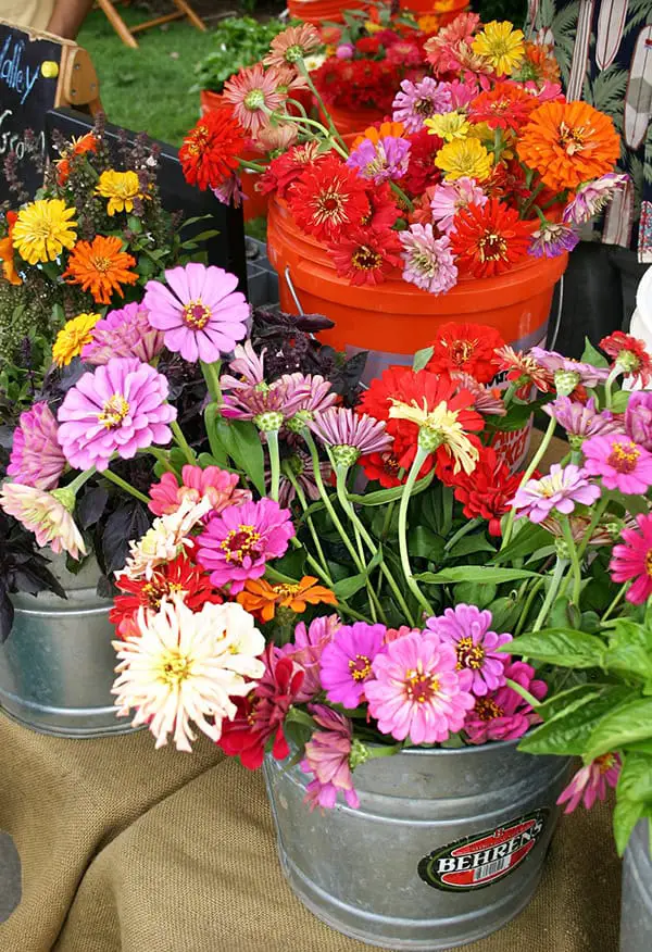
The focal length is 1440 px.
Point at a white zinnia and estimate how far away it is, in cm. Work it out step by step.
Location: (187, 668)
Endpoints: (121, 716), (252, 617)
Apparent size = √((252 − 121)² + (716 − 617)²) = 164 px
Real size ≈ 11.1 cm
Depth = focal length × real size / apparent size = 1440 × 11.1 / 164 = 97.5 cm
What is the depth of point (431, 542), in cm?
125.6
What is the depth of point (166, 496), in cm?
112.7
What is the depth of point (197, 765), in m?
1.509
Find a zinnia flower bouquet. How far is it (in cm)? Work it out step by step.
Location: (424, 160)
Endpoints: (186, 147), (623, 176)
Apparent size = √((623 − 186)² + (176 − 147)²) = 438 px
Real size ≈ 47.0 cm
Depth = focal length × real size / apparent size = 1440 × 47.0 / 438 = 154.5 cm
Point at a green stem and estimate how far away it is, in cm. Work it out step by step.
Location: (403, 529)
Endpoints: (418, 447), (429, 614)
Apparent size = √((429 − 418)² + (614 − 447)²) = 167 px
Real size ≈ 13.1 cm
Depth = focal length × real size / apparent size = 1440 × 13.1 / 167 = 113.0 cm
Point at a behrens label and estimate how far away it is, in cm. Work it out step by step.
Location: (484, 854)
Endpoints: (424, 881), (544, 826)
Apparent size = √((544 − 424)² + (881 − 826)²) = 132 px
Real size ≈ 11.2 cm
Depth = focal length × real size / apparent size = 1440 × 11.2 / 132 = 122.2 cm
